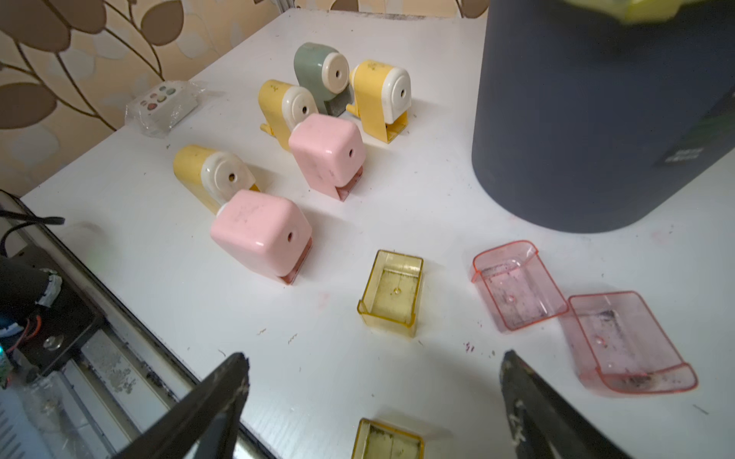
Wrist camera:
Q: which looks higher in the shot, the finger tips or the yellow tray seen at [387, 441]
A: the finger tips
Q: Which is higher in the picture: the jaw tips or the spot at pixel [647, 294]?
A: the spot at pixel [647, 294]
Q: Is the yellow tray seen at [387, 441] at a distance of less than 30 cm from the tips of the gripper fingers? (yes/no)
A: yes
